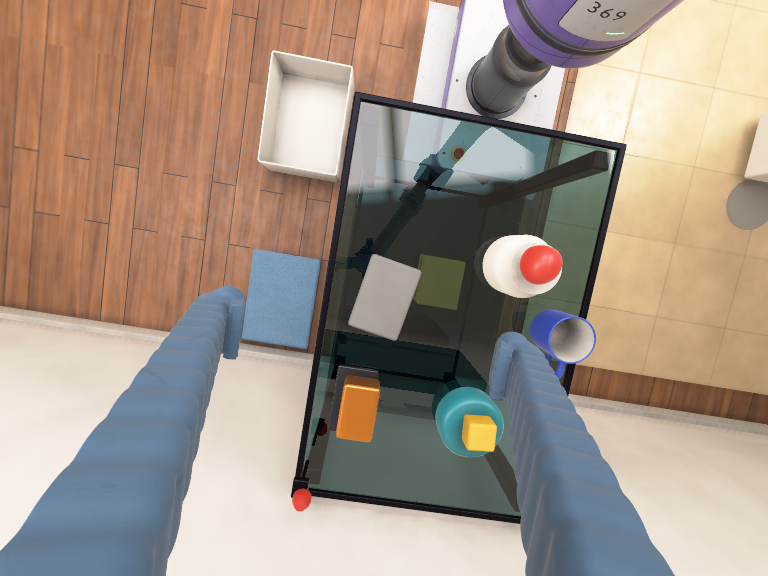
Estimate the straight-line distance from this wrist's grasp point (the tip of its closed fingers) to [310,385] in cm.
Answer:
40.6

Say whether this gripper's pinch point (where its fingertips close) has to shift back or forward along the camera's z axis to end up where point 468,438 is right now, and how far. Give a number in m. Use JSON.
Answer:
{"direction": "forward", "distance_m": 0.302}

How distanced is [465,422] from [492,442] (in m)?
0.049

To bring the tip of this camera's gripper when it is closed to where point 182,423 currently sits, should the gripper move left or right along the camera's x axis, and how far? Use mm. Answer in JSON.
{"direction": "left", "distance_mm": 44}

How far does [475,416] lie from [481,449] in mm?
50

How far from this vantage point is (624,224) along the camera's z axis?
151.9 centimetres

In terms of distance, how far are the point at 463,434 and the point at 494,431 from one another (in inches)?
2.08

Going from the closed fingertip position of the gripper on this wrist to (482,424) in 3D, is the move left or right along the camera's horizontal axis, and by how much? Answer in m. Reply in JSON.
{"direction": "right", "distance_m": 0.165}

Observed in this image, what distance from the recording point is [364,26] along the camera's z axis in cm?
140.6

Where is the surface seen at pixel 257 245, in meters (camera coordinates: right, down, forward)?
(-0.488, -0.164, 1.483)

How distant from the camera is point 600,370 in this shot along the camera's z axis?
62.77 inches

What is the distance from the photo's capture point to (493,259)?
0.606 meters

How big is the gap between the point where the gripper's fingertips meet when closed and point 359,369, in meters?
0.379

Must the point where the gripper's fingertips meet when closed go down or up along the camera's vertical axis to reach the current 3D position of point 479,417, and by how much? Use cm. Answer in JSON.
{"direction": "down", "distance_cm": 17.1}

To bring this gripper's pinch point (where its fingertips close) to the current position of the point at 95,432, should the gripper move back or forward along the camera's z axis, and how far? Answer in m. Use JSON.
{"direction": "back", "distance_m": 0.210}

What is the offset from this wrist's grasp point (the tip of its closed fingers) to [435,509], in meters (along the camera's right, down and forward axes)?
(0.105, 0.366, 0.403)

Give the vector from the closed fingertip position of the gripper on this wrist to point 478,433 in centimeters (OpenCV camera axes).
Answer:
(15.9, 18.8, 30.0)

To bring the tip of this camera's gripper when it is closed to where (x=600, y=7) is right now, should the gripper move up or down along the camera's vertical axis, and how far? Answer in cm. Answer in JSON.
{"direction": "up", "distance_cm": 46.6}

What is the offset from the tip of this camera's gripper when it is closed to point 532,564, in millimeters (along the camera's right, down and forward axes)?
(50, 33, -200)

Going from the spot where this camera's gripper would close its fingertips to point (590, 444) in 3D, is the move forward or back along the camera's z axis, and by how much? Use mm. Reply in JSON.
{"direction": "back", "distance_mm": 169}
